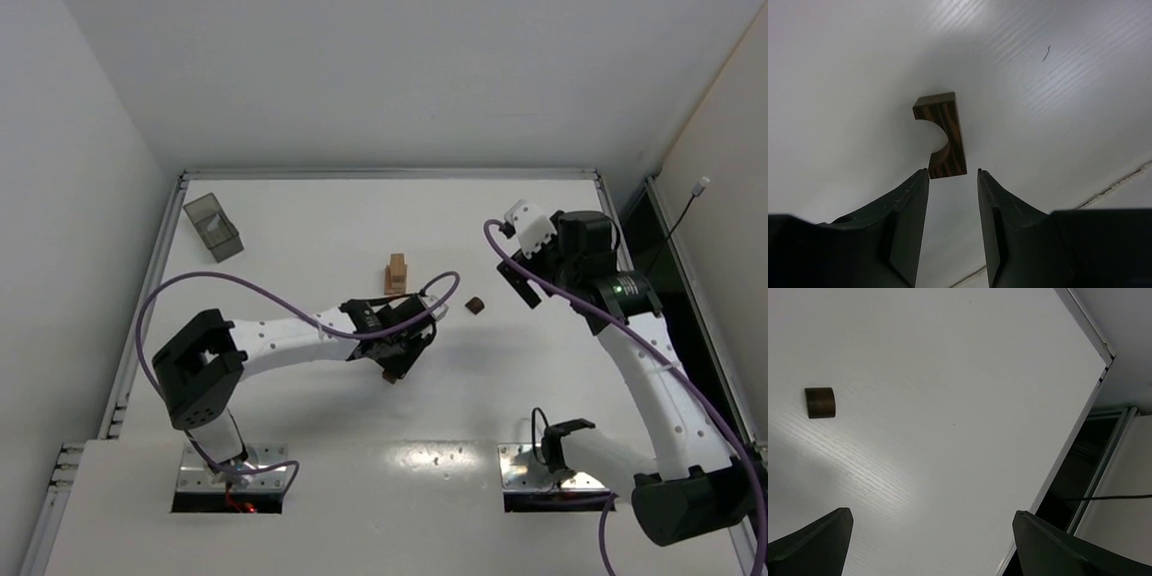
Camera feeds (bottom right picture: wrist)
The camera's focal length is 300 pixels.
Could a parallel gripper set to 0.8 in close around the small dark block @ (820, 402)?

Nope

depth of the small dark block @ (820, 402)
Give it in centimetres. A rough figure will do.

33

